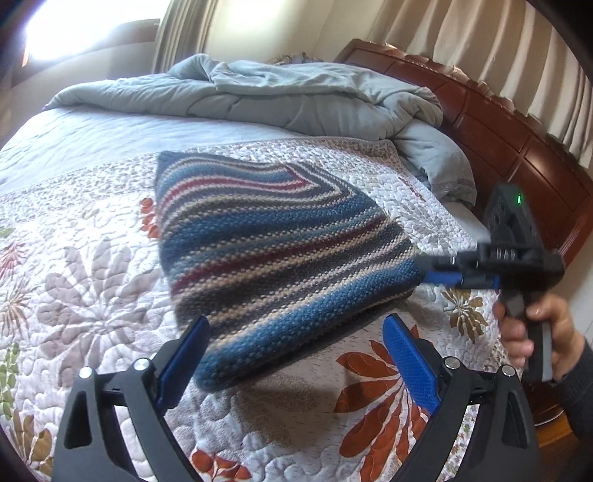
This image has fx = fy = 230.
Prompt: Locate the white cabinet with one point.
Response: not visible

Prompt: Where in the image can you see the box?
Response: box not found

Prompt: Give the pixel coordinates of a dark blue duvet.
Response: no dark blue duvet in this image

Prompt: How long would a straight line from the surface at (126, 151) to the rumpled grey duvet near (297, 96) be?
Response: 48.7 cm

